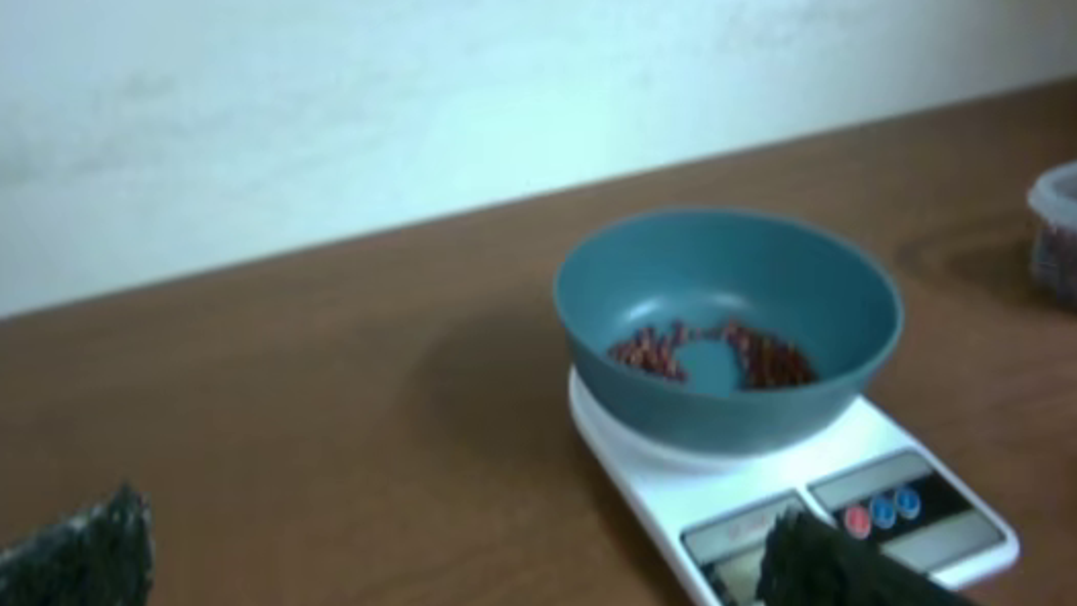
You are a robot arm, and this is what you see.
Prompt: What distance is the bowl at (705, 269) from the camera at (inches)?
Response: 16.6 inches.

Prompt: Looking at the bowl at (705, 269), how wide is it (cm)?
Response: 15.3 centimeters.

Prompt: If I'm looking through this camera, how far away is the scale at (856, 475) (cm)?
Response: 33.1 centimeters.

